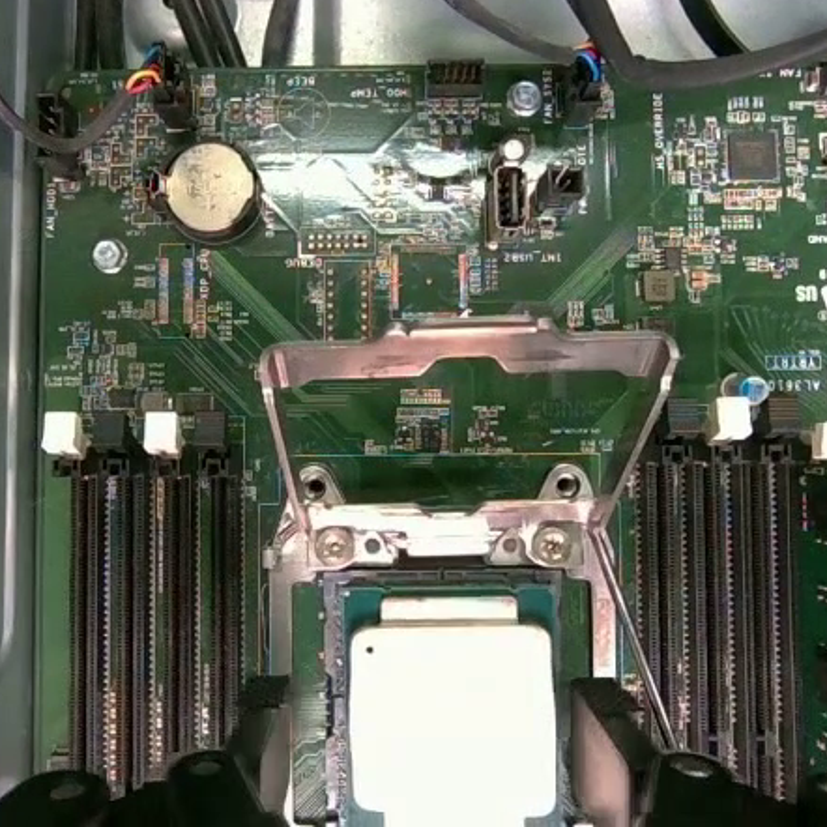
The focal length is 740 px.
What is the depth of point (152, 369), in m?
0.167
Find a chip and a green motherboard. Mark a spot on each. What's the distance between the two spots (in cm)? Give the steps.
Chip: at (753, 152), depth ~ 16.7 cm
Green motherboard: at (777, 223), depth ~ 16.7 cm
Gap in the image plane ~ 1.7 cm
Depth gap = 16.7 - 16.7 = 0.0 cm
Total distance = sqrt(gap in the image plane**2 + depth gap**2) = sqrt(1.7**2 + 0.0**2) = 1.7 cm
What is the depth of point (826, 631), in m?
0.147
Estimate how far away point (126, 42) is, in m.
0.188
